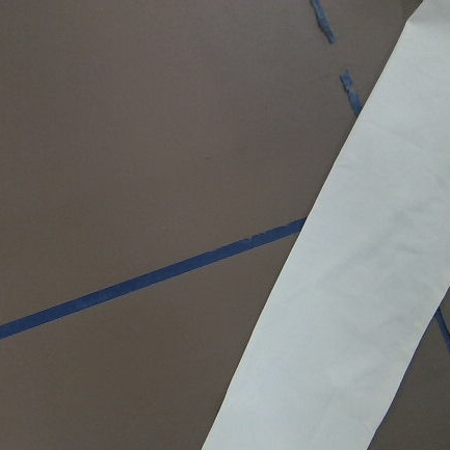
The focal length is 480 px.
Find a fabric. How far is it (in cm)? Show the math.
Position in the image: (399, 213)
Edge pixels: (307, 222), (444, 292)
Size in the image = sqrt((444 - 307)**2 + (292 - 222)**2) = 154 px
Real size ~ 13.1 cm
Depth = focal length * real size / size in the image = 480 * 13.1 / 154 = 40.8 cm
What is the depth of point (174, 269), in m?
0.39
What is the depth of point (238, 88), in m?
0.41
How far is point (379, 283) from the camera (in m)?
0.40
